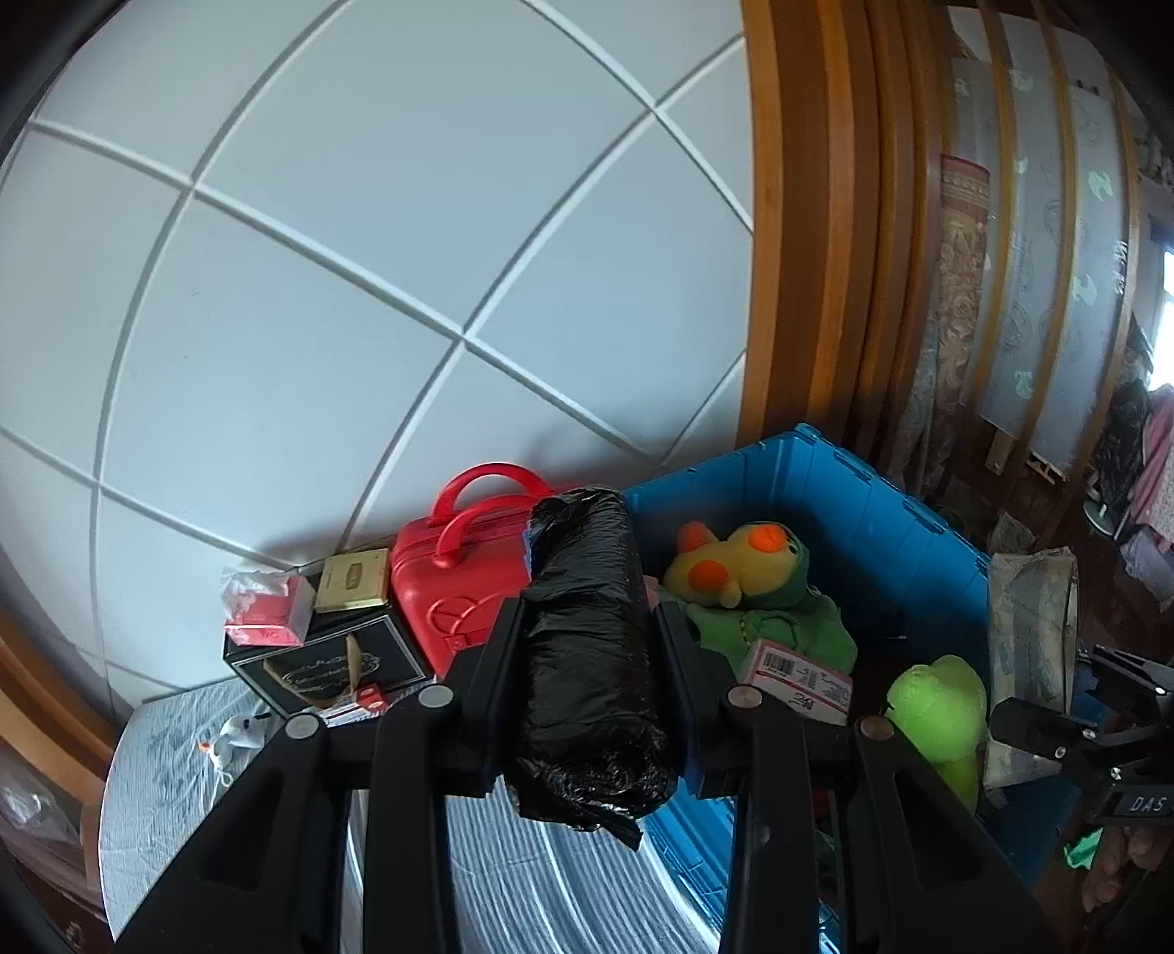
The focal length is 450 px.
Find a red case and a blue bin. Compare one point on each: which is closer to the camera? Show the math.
Red case: pixel (454, 561), depth ≈ 51.0 cm
Blue bin: pixel (899, 574), depth ≈ 46.1 cm
Depths: 46.1 < 51.0
Closer: blue bin
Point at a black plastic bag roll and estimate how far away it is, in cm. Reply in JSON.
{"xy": [593, 753], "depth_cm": 7.6}
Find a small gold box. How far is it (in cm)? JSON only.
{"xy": [352, 577], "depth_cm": 55.3}
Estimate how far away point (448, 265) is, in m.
0.480
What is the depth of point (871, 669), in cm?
45.4
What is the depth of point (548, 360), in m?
0.612
